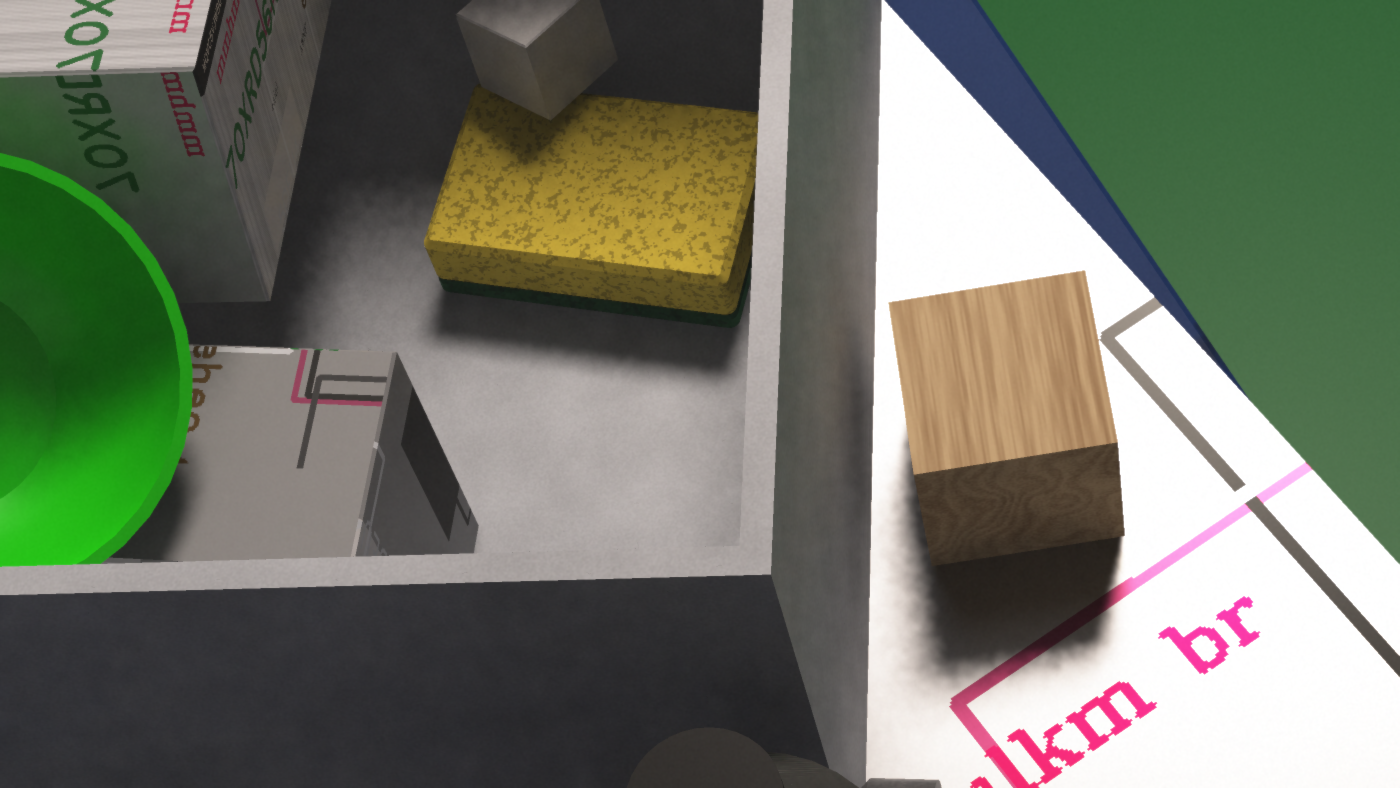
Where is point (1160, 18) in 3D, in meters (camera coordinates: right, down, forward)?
(0.283, -0.231, 1.886)

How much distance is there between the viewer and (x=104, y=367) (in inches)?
28.65

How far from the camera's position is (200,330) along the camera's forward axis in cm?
85.4

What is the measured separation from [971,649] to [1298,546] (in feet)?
0.28

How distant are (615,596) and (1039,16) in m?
1.34

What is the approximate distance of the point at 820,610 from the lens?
2.229ft

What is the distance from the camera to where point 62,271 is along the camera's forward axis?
0.72m

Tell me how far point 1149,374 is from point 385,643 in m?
0.25

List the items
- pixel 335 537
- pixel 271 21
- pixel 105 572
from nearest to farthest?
pixel 105 572 < pixel 335 537 < pixel 271 21

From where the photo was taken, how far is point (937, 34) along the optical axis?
86.9 cm

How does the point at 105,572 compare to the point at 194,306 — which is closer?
the point at 105,572

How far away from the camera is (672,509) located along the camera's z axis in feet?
2.63

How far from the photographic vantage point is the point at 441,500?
0.77 m

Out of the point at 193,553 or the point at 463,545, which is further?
the point at 463,545

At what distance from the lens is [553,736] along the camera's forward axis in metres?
0.68

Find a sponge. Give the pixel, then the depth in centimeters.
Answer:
(601, 207), 82.4 centimeters

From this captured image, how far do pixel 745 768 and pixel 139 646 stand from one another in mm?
148

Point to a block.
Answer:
[537, 49]

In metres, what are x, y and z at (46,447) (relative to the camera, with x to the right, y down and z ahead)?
(-0.155, 0.013, 0.728)
